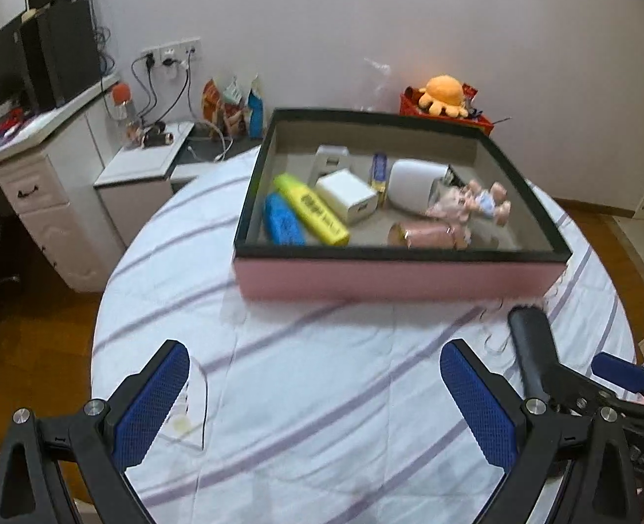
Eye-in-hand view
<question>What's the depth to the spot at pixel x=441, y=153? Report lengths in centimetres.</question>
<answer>37.6 centimeters</answer>
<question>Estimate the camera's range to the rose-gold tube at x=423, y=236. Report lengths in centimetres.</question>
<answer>21.7 centimeters</answer>
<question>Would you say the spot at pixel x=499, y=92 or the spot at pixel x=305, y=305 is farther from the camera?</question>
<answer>the spot at pixel x=499, y=92</answer>
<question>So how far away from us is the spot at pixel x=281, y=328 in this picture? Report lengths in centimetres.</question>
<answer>21.5 centimeters</answer>
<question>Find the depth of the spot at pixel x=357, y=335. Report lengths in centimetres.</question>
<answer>21.5 centimeters</answer>
